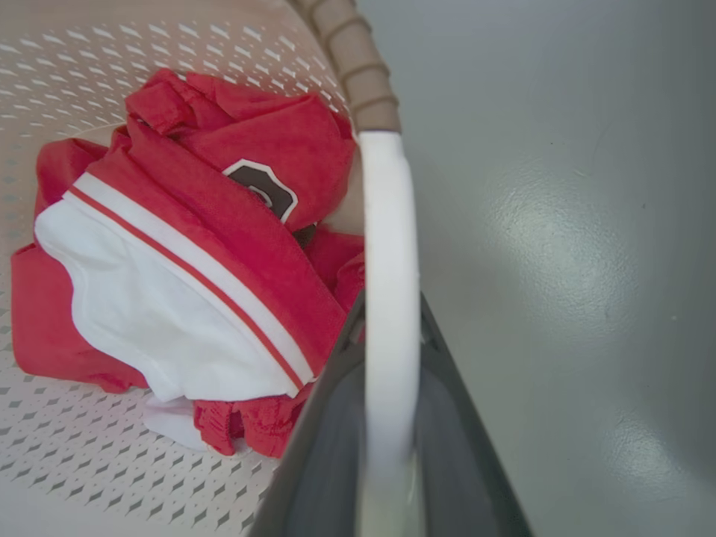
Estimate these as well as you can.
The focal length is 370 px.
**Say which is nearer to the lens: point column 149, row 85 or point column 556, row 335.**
point column 149, row 85

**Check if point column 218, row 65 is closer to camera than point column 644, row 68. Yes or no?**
yes

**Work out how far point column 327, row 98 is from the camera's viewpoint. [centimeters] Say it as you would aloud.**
sixteen centimetres

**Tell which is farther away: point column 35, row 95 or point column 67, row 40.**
point column 35, row 95

